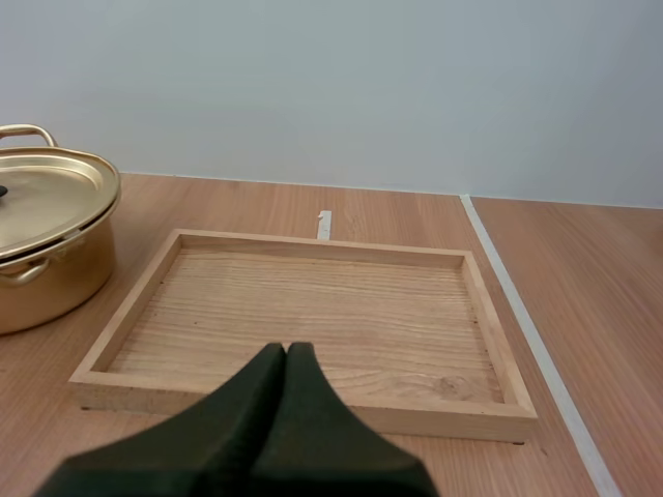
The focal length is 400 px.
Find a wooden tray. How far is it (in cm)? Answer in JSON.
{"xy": [401, 325], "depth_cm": 29.3}
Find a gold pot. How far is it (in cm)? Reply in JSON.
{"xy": [60, 192], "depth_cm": 29.4}
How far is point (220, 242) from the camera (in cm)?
34.7
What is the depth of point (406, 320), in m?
0.297
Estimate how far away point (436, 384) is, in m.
0.252
